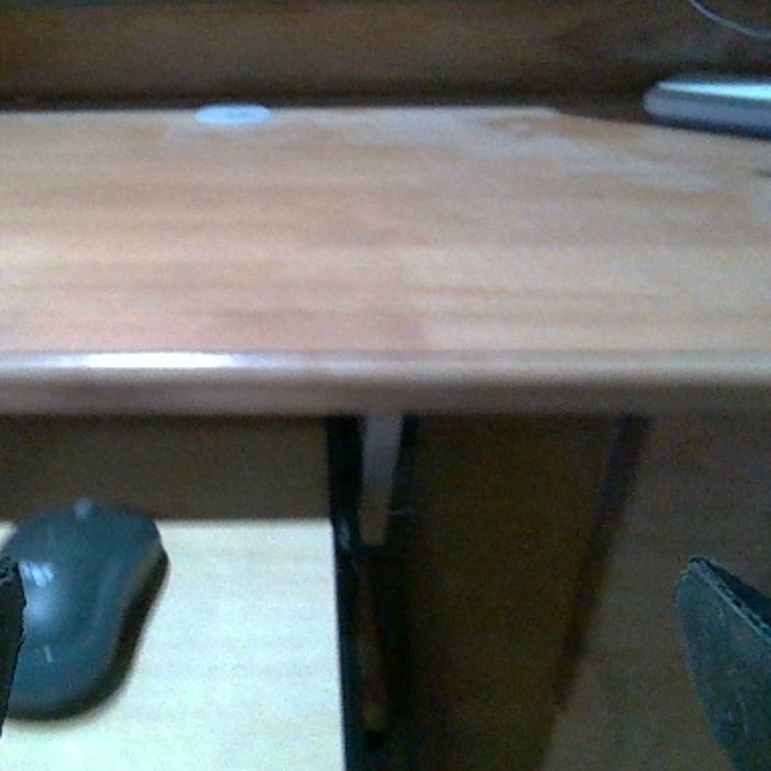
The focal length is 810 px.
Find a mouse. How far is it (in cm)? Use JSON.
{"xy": [79, 604], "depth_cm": 26.3}
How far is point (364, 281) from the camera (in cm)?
35.9
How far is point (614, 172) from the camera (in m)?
0.499
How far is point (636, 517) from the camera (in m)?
0.345
